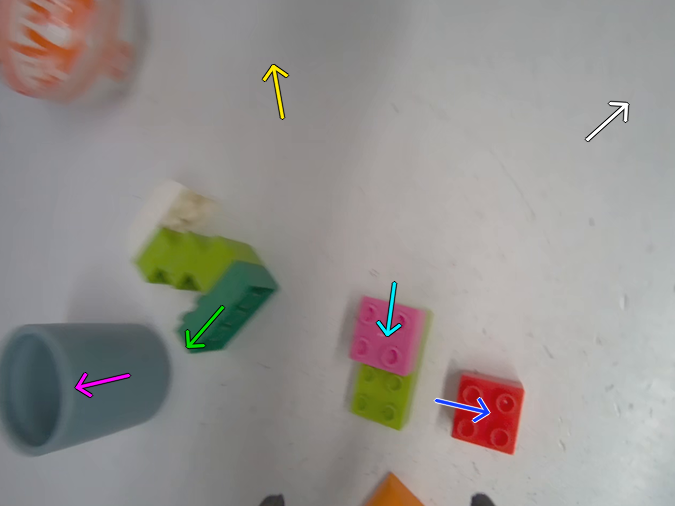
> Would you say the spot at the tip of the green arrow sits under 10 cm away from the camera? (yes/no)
No.
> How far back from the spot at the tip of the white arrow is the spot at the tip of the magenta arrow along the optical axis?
4.3 cm.
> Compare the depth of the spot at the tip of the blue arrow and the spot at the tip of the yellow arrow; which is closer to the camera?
The spot at the tip of the blue arrow.
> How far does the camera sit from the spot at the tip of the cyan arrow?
18.0 cm.
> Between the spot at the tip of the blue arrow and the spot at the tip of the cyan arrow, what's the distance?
5.9 cm.
